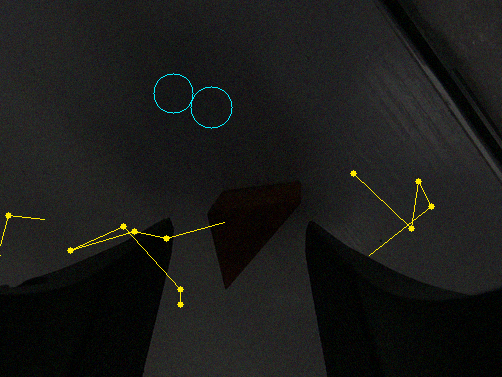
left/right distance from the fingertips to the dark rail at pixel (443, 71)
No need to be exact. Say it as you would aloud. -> nine centimetres right
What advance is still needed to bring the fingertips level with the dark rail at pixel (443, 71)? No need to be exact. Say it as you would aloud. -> four centimetres
